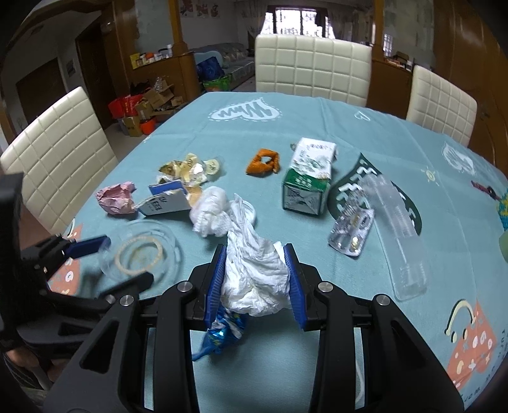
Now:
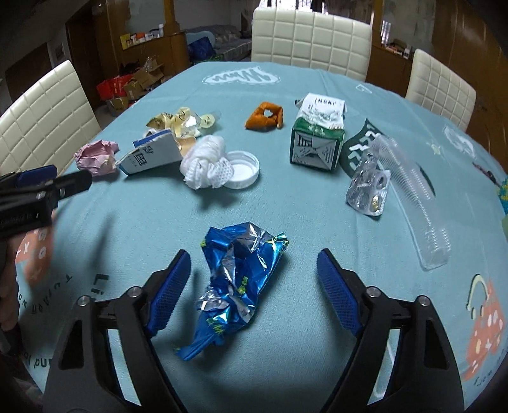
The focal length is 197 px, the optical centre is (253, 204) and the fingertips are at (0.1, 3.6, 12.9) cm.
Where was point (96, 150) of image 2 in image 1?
[115, 192]
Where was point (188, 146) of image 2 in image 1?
[195, 194]
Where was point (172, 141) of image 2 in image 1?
[182, 194]
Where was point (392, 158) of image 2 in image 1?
[377, 197]
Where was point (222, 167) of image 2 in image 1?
[223, 220]
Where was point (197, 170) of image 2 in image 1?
[203, 222]
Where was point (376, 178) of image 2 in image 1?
[360, 218]
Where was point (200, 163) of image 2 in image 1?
[205, 217]
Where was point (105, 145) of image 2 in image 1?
[124, 189]
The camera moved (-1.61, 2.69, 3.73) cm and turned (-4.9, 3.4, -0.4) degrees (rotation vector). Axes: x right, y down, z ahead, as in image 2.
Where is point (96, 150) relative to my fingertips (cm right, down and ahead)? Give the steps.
Match in image 1: (115, 192)
Lens distortion: too large to triangulate
Estimated depth ≈ 16.6 cm
Right of the camera ≈ -18.2 cm
Down from the camera ≈ -6.2 cm
Offset = (right, down, depth) − fingertips = (-18.2, -6.2, 16.6) − (0.1, 3.6, 12.9) = (-18.3, -9.8, 3.7) cm
Between the fingers? no
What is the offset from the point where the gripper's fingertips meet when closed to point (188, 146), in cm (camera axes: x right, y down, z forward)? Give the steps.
Match in image 1: (195, 194)
Lens distortion: too large to triangulate
Estimated depth ≈ 18.1 cm
Right of the camera ≈ -6.5 cm
Down from the camera ≈ -5.7 cm
Offset = (right, down, depth) − fingertips = (-6.5, -5.7, 18.1) − (0.1, 3.6, 12.9) = (-6.6, -9.3, 5.2) cm
Between the fingers? no
